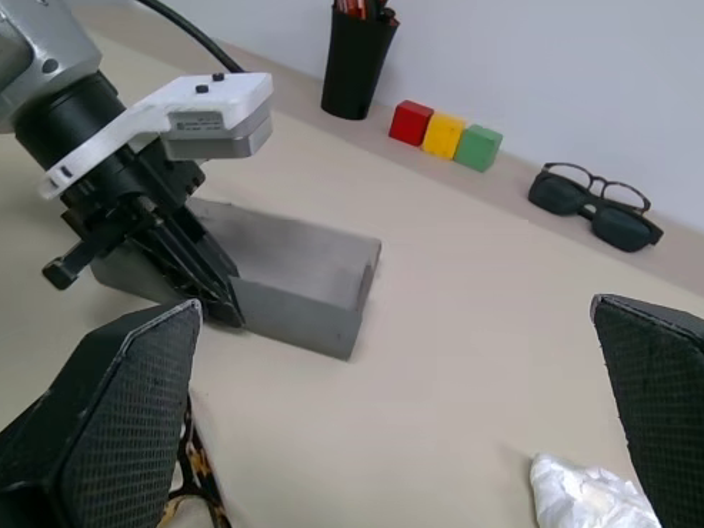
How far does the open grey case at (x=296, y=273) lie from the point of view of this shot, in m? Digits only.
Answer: 0.359
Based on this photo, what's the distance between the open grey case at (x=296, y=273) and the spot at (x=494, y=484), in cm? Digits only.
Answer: 17.1
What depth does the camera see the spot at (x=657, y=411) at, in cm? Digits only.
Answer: 8.0
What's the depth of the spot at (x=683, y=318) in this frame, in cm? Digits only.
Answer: 8.0
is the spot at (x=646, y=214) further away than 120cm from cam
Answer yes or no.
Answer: no
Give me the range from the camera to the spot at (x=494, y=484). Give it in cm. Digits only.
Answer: 27.1
